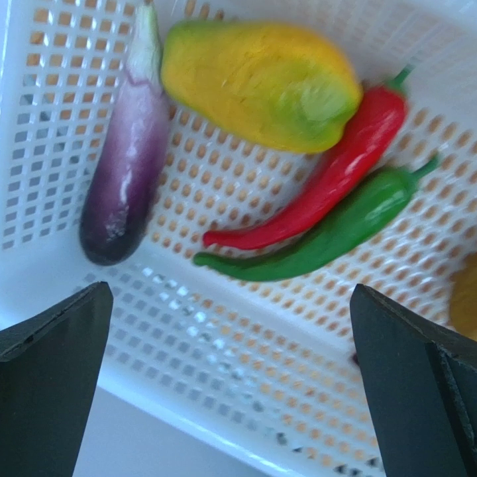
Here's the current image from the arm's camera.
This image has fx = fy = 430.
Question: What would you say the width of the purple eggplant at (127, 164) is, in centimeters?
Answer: 3.8 cm

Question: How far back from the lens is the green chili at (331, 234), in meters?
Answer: 0.268 m

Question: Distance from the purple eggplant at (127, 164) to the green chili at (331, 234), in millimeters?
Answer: 135 mm

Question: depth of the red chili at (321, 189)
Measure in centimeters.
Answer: 25.6 cm

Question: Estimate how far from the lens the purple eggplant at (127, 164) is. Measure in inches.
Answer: 10.6 in

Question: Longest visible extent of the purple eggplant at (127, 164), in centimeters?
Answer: 14.8 cm

